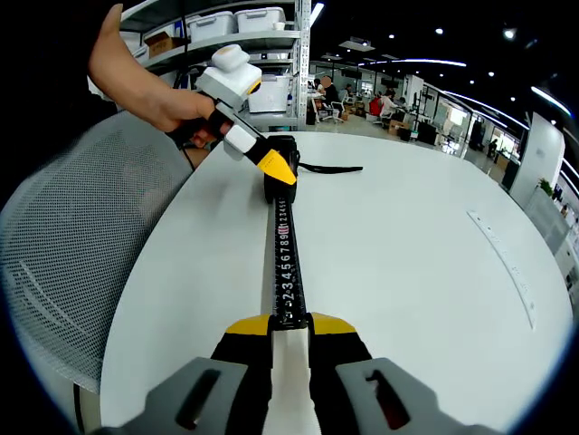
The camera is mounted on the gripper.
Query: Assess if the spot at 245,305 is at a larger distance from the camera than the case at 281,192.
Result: no
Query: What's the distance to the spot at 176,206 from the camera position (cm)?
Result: about 26.8 cm
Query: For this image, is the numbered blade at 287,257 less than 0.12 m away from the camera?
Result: no
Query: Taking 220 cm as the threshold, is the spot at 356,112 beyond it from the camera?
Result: yes
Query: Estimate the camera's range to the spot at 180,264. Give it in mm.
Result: about 185 mm
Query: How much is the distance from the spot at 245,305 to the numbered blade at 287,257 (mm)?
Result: about 58 mm
